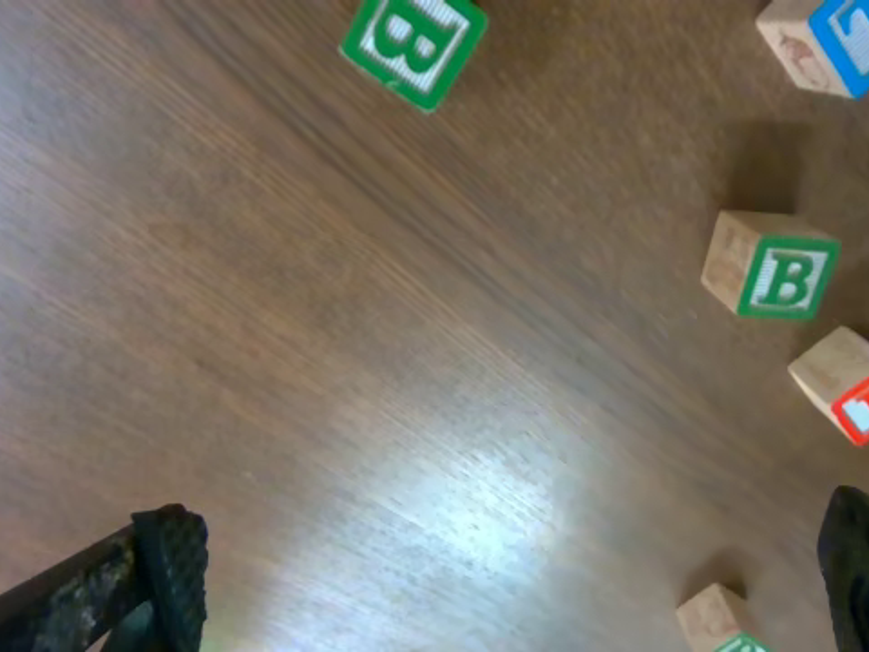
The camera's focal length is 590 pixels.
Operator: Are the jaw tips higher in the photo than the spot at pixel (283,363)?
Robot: Nope.
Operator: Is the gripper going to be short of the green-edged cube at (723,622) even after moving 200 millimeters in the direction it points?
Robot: Nope.
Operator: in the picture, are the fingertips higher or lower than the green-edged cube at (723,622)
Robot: Higher.
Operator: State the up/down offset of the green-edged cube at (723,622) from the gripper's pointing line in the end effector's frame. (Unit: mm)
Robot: 201 millimeters down.
